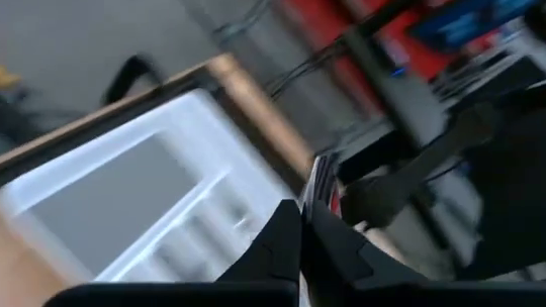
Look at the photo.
How far apart, point to point, are the spot at pixel (x=423, y=142) and the spot at pixel (x=431, y=272)? Measure in m. No need to be exact.
About 0.4 m
Need depth of the spot at pixel (x=327, y=142) from the camera. Measure in m. No need to be exact.
About 2.6 m
Give the depth of the spot at pixel (x=238, y=201) relative to the camera. Measure in m. No need to be exact.
About 0.5 m
